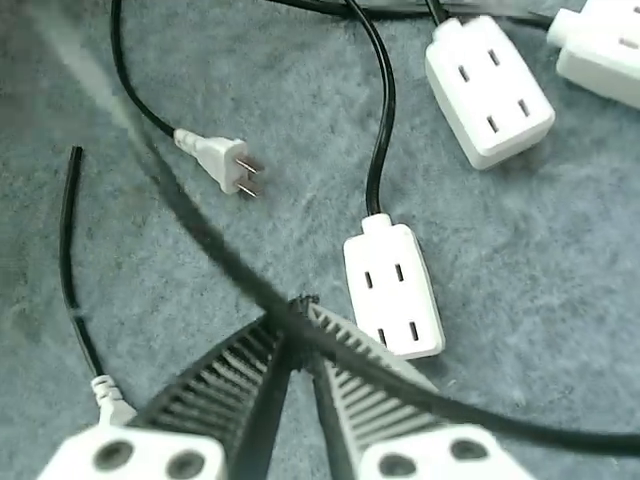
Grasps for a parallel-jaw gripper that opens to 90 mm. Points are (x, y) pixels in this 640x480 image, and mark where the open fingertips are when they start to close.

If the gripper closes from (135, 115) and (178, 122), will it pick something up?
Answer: No

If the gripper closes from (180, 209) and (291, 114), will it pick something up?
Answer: Yes

